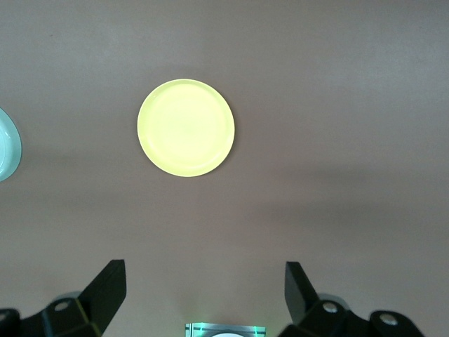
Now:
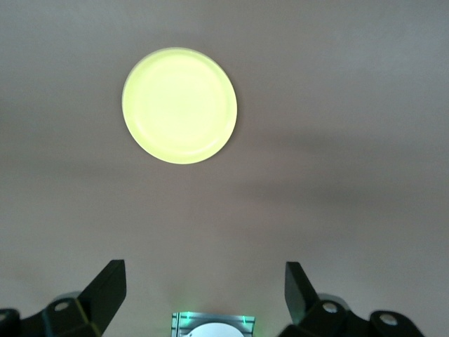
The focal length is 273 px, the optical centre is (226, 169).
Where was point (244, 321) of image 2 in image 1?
[255, 332]
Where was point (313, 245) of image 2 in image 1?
[315, 251]
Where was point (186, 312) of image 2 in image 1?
[198, 323]
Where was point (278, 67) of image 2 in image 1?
[269, 89]
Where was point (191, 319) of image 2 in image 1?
[204, 330]
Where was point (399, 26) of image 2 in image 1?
[370, 49]
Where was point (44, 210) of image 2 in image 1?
[70, 225]
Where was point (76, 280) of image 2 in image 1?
hidden
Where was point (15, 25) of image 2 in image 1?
[54, 70]
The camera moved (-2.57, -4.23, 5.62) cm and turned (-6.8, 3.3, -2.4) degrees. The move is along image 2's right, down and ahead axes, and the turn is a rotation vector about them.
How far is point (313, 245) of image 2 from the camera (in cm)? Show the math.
Match in image 1: (315, 251)
Lens distortion: small
Without the rotation = (315, 251) rotated by (6.8, -3.3, 2.4) degrees = (293, 219)
Parallax in y = 219 − 245 = -26 px
Pixels from centre = 219 − 169 = 50 px
Depth = (focal length × move down − pixels from centre × move ahead) / parallax = (273 × (-4.23) − 50 × 5.62) / (-26) = (-1154.79 − 281) / (-26) = -1435.79 / (-26) = 55.2 cm
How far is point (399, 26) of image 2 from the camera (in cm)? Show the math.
Match in image 1: (370, 49)
Lens distortion: small
Without the rotation = (370, 49) rotated by (6.8, -3.3, 2.4) degrees = (364, 19)
Parallax in x = 364 − 399 = -35 px
Pixels from centre = 364 − 226 = 138 px
Depth = (focal length × move right − pixels from centre × move ahead) / parallax = (273 × (-2.57) − 138 × 5.62) / (-35) = (-701.61 − 775.56) / (-35) = -1477.17 / (-35) = 42.2 cm
